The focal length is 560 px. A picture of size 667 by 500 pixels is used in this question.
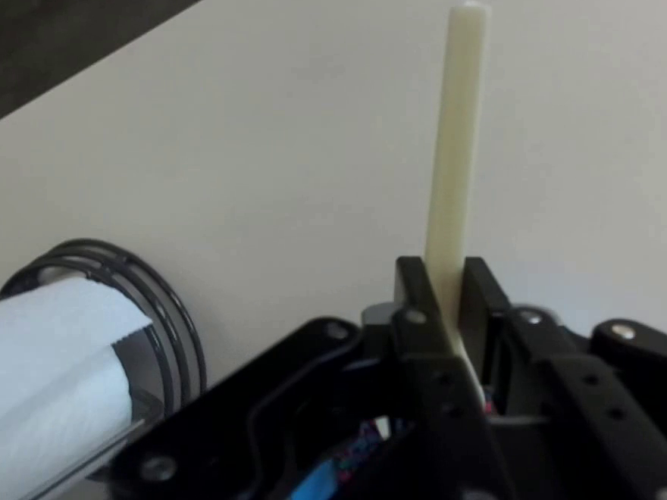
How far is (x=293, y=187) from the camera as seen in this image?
305mm

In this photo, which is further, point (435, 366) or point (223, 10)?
point (223, 10)

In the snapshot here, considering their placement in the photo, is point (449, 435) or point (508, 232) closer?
point (449, 435)

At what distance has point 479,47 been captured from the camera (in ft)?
0.47

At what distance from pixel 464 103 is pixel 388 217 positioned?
14.5 centimetres

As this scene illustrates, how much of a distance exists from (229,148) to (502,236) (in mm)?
157

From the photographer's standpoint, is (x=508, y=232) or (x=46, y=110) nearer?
(x=508, y=232)

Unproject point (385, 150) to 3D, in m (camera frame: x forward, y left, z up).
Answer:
(0.280, -0.026, 0.050)

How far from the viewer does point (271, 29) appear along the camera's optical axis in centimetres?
29.0

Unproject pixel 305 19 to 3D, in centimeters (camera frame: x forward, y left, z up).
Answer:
(28.1, 1.4, 11.7)

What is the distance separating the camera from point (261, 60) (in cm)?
29.6

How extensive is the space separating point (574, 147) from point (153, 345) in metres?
0.25

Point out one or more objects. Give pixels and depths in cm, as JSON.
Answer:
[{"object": "spoon", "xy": [455, 137], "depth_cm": 14.5}]

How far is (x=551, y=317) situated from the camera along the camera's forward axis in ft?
0.43

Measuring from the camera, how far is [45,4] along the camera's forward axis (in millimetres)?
1425

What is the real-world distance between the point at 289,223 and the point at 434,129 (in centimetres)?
9.6

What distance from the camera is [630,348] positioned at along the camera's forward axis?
114 millimetres

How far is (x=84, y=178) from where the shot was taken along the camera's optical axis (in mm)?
362
